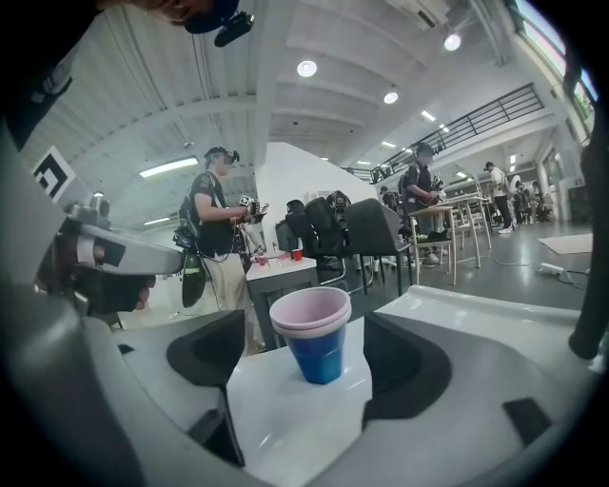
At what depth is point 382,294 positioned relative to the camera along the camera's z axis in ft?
3.804

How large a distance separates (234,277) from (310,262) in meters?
0.498

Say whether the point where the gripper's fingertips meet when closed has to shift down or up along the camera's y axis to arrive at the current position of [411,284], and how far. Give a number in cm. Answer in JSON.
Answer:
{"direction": "down", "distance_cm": 36.7}

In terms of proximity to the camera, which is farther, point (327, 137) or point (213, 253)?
point (327, 137)

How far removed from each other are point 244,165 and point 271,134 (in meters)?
3.703

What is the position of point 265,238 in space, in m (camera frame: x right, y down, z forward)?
(-0.800, -0.050, 2.918)

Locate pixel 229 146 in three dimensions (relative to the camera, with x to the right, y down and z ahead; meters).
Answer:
(-1.416, -1.778, 2.263)

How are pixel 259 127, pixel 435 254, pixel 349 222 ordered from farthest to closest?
pixel 259 127, pixel 435 254, pixel 349 222

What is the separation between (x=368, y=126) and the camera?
16.681 ft

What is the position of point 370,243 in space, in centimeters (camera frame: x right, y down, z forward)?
(50.6, 2.5, 104.5)

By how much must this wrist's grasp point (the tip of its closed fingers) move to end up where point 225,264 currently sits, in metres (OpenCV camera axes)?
(-0.495, 0.100, 0.729)

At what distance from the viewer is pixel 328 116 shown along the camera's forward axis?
487.7cm

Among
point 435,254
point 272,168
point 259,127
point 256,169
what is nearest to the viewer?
point 435,254

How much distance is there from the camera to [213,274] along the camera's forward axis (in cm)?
79.5

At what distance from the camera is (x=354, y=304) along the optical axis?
1114 millimetres

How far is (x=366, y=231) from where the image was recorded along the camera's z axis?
1.034 metres

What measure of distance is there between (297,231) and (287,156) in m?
2.803

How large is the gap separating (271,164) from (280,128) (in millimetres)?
3386

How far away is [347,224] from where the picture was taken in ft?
3.804

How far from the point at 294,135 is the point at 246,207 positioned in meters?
6.624

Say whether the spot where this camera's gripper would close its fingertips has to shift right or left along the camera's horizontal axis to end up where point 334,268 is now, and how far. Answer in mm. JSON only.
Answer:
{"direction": "right", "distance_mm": 442}

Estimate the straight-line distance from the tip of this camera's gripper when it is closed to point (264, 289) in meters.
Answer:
0.703

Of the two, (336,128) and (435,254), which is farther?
(336,128)

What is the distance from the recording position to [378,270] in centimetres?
175.8

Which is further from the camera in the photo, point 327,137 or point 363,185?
point 327,137

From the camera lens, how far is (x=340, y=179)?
4150 mm

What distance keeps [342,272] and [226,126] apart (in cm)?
286.1
